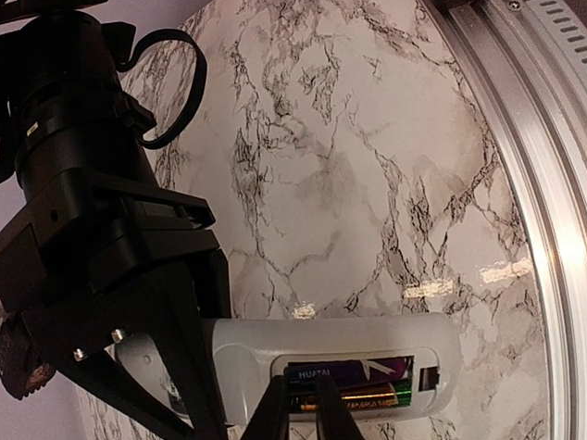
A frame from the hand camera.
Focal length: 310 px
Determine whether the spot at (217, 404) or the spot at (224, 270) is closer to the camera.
spot at (217, 404)
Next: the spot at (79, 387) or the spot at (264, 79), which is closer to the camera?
spot at (264, 79)
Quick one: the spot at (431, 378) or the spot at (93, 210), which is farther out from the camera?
spot at (431, 378)
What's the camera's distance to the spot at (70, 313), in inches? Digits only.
3.0
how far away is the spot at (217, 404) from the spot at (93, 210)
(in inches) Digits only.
3.0
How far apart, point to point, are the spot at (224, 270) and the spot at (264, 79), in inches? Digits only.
9.6
